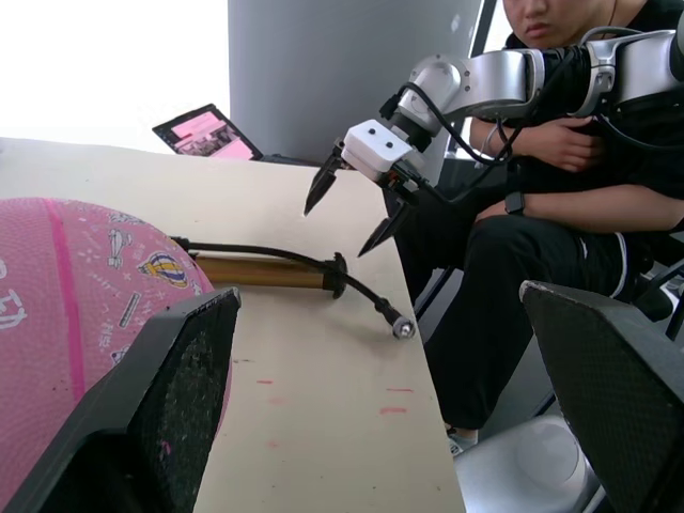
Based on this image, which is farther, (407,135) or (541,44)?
(541,44)

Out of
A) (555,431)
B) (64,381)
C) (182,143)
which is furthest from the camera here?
(182,143)

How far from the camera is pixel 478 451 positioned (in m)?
0.423

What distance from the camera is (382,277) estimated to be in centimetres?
46.2

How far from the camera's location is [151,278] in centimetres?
16.1

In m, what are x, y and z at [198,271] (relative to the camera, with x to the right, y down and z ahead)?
(-0.066, 0.006, 0.190)

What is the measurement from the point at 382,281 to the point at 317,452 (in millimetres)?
213

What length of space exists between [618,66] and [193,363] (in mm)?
445

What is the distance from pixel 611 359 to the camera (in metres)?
0.070

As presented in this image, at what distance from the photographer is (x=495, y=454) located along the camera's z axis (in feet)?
1.327

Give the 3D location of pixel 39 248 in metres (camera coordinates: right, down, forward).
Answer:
(-0.110, -0.004, 0.149)

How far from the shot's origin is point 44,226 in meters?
0.157

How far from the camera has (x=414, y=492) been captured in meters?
0.267

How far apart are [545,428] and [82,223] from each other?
0.399 metres

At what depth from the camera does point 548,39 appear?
83.0 centimetres

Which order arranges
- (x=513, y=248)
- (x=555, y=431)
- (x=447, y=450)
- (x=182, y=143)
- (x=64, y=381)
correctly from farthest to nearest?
(x=182, y=143) → (x=513, y=248) → (x=555, y=431) → (x=447, y=450) → (x=64, y=381)

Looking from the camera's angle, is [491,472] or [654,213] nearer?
[491,472]

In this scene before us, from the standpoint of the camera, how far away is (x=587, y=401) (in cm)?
7.7

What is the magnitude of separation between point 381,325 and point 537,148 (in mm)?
682

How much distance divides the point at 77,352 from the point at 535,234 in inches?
33.38

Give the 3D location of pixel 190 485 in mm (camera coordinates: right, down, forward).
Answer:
(-26, 39, 72)

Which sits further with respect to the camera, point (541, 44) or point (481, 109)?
point (541, 44)

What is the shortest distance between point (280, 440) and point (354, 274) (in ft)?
0.701
